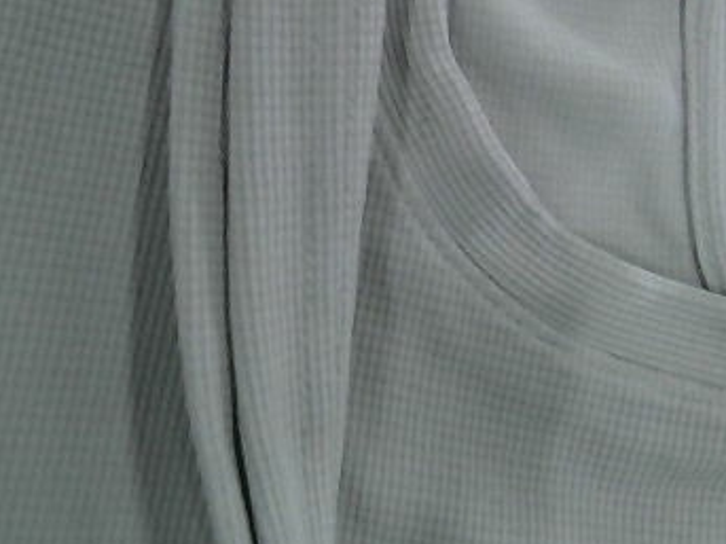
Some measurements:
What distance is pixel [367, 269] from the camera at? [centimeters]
Depth: 18.4 centimeters.

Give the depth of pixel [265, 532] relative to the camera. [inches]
Approximately 7.1 inches.

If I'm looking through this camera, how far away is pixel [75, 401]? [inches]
About 6.8 inches from the camera.

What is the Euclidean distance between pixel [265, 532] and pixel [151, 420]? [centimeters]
2.9 centimeters or so.

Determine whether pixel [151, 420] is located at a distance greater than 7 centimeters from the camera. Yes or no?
yes

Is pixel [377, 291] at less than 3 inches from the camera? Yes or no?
no

